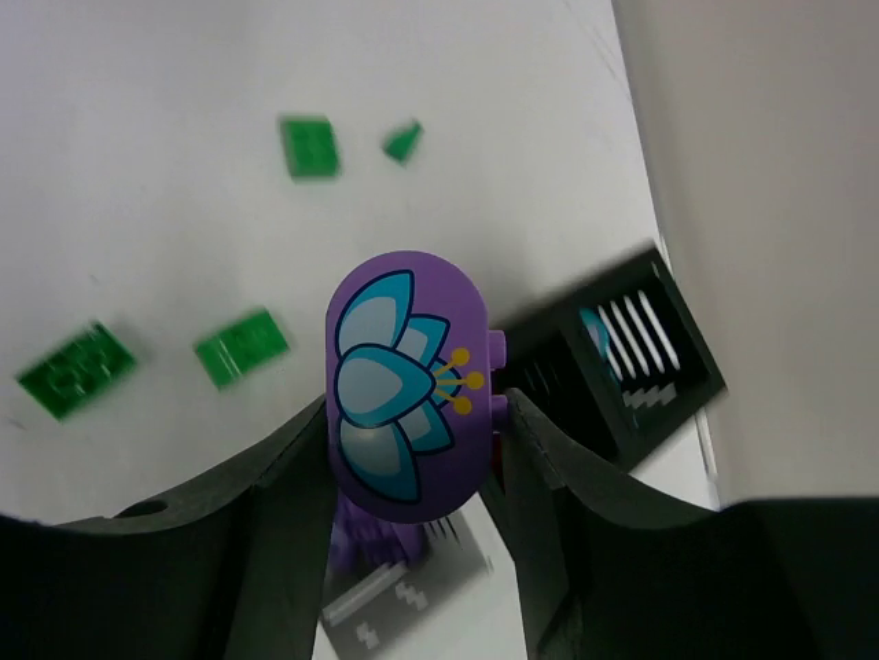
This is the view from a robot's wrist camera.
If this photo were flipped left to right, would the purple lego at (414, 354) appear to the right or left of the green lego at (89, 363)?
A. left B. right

A. left

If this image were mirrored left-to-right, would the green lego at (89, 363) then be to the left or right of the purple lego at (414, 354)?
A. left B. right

B. right

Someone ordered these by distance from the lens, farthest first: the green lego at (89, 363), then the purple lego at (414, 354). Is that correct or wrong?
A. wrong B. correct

B. correct

